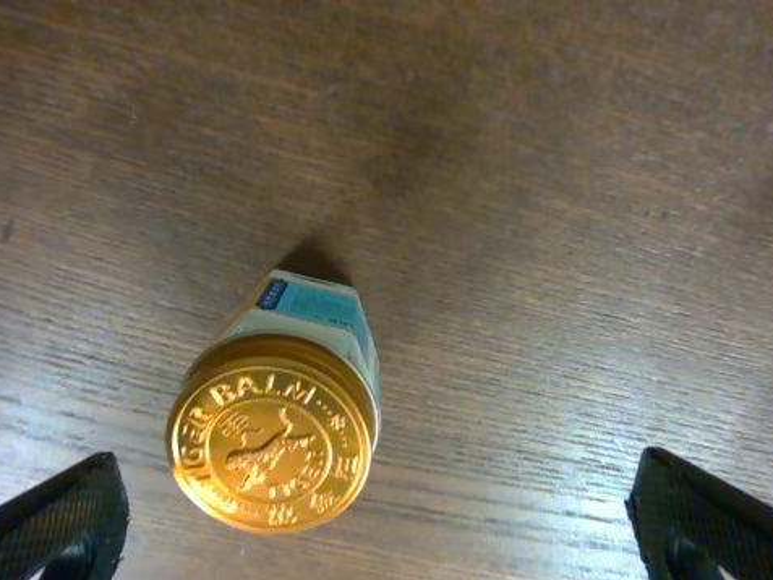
- Could you tell me the side and height adjustment to line the gripper up with the gold-lidded jar near (x=273, y=428)? No need to be exact. Use a full sentence.
- Centering the claw on the gold-lidded jar near (x=273, y=428) means moving it 2 centimeters to the left and 1 centimeter up.
- What depth would a depth sensor at the camera report for the gold-lidded jar near (x=273, y=428)? No need to be exact. Use a full sentence.
- The estimated depth of the gold-lidded jar near (x=273, y=428) from the camera is 10 centimeters.
